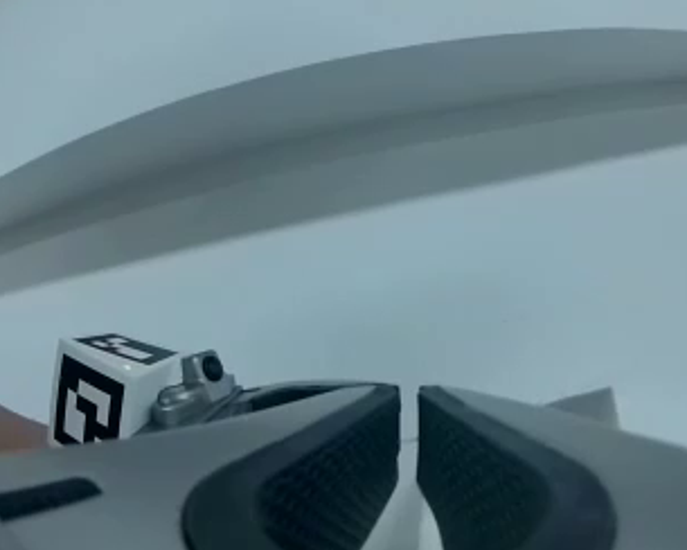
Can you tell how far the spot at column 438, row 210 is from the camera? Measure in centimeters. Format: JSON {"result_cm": 49.5}
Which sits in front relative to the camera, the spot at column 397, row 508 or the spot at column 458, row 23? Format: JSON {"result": "spot at column 458, row 23"}
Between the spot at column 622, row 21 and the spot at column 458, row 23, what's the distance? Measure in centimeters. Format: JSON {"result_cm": 27.8}
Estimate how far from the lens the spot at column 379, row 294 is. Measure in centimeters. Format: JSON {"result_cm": 49.5}
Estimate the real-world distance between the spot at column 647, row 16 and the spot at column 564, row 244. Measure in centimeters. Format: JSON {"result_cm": 41.6}
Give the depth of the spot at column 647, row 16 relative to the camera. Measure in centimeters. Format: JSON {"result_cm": 31.5}
